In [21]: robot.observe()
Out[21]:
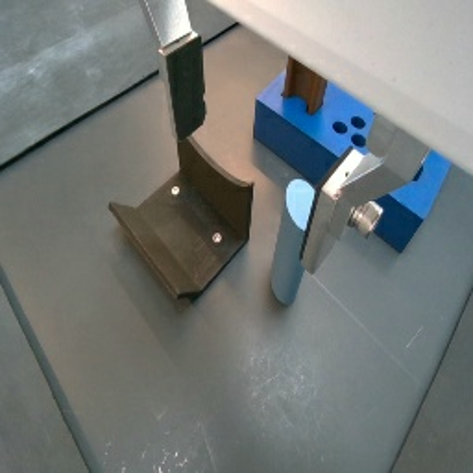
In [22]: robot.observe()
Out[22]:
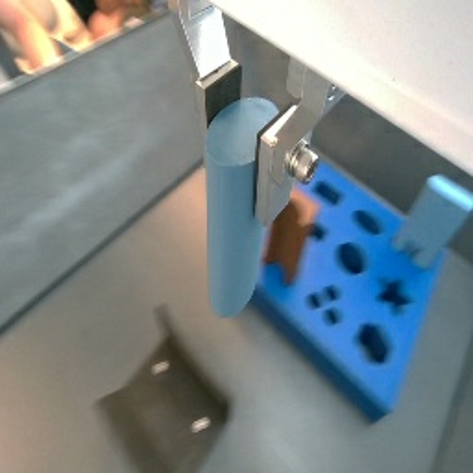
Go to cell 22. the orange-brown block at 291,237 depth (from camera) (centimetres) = 35.4
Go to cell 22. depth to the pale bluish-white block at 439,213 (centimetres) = 36.4
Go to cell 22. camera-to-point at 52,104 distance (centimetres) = 43.9
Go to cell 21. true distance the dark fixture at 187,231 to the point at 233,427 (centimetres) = 16.5
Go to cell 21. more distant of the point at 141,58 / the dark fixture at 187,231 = point at 141,58
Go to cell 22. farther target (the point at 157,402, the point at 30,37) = point at 30,37
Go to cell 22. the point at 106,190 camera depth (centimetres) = 47.6
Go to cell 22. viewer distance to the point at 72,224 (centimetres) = 45.0
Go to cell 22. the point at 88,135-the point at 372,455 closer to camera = point at 372,455
